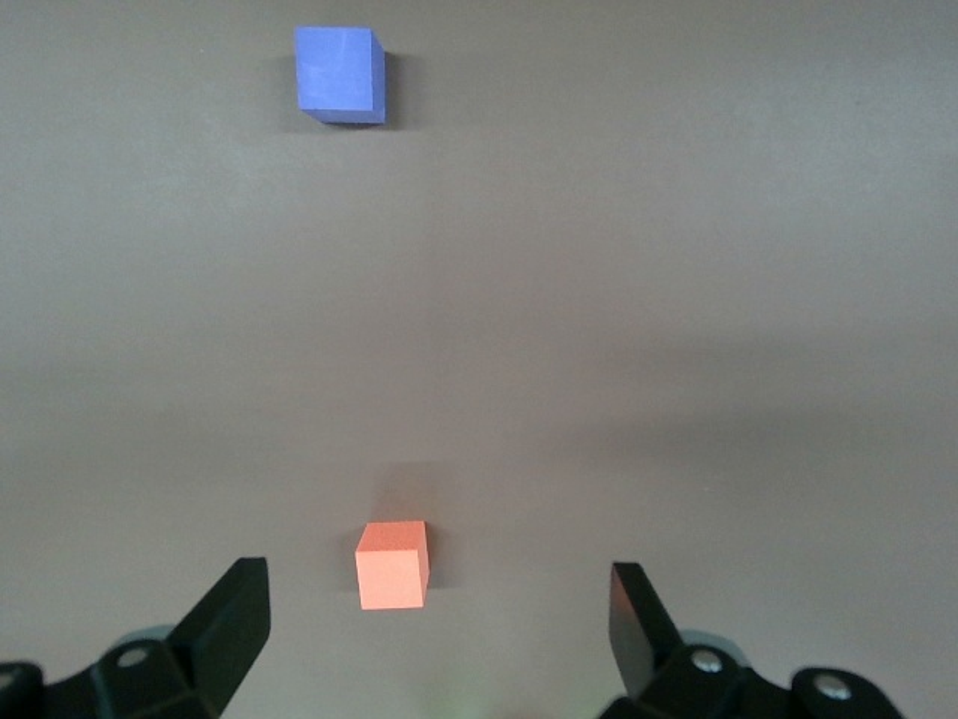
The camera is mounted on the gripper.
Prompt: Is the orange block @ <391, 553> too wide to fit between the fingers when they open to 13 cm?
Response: No

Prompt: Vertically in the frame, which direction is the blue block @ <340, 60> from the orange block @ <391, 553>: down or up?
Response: up

